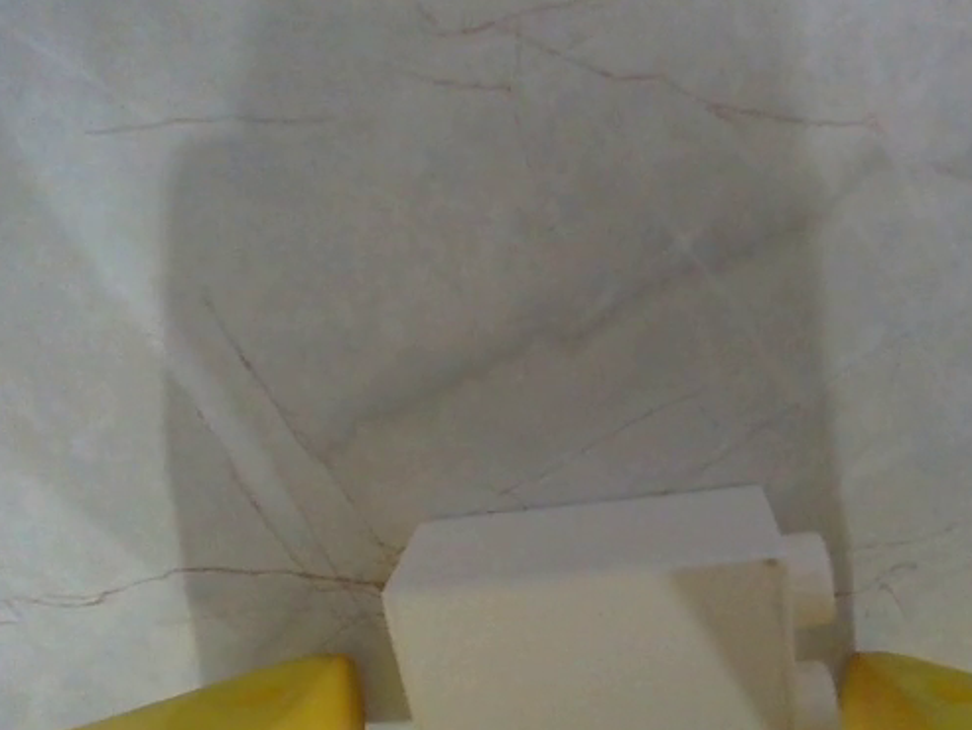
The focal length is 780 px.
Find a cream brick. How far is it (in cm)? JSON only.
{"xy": [588, 657], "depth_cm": 7.4}
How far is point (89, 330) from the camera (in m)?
0.082
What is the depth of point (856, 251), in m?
0.077
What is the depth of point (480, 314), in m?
0.080
